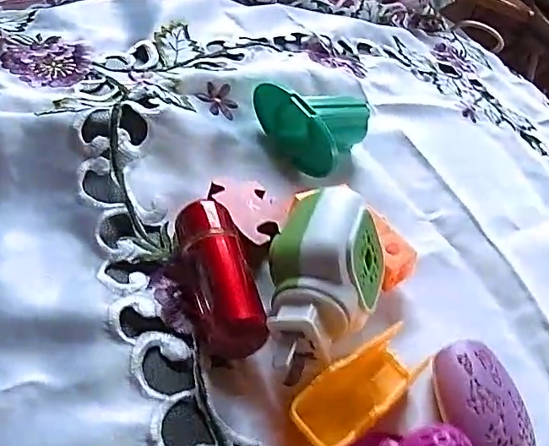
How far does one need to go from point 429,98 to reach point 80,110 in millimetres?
320

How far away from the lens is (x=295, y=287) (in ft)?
0.651

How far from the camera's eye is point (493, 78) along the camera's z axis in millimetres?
584

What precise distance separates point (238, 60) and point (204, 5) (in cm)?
8.4

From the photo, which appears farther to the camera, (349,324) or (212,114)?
(212,114)

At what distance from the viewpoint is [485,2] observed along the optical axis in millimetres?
989

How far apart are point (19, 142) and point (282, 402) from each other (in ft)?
0.586

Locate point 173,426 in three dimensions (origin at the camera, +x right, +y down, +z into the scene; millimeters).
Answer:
(-36, 73, 175)

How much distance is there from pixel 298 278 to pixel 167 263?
0.210ft

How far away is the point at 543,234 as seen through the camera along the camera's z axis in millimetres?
370

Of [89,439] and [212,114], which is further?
[212,114]

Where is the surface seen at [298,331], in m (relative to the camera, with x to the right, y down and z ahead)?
(0.009, 0.040, 0.192)

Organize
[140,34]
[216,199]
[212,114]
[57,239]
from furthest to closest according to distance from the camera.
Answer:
[140,34], [212,114], [216,199], [57,239]

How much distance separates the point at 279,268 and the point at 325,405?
2.26 inches

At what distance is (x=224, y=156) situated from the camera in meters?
0.295

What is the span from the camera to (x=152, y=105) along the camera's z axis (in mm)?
278

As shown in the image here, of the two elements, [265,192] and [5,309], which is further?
[265,192]

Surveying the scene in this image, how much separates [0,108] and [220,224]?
14.4 centimetres

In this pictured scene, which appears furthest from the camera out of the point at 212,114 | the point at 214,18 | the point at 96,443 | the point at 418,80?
the point at 418,80

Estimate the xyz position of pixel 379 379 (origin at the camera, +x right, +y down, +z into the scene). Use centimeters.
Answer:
(4.7, 6.6, 21.6)

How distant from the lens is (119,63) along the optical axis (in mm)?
340

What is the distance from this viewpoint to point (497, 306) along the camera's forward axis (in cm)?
28.8

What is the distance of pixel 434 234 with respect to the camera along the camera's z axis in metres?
0.316
